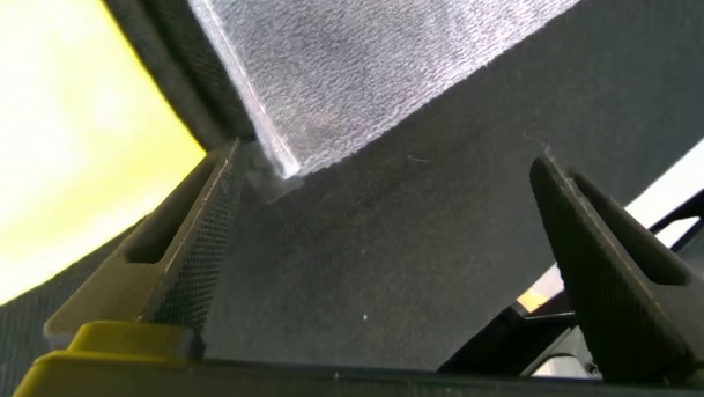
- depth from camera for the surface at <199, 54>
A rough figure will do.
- 12 centimeters
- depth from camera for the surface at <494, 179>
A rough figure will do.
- 20 centimeters
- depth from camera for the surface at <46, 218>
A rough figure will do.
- 10 centimeters
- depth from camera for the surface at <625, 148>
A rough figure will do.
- 25 centimeters
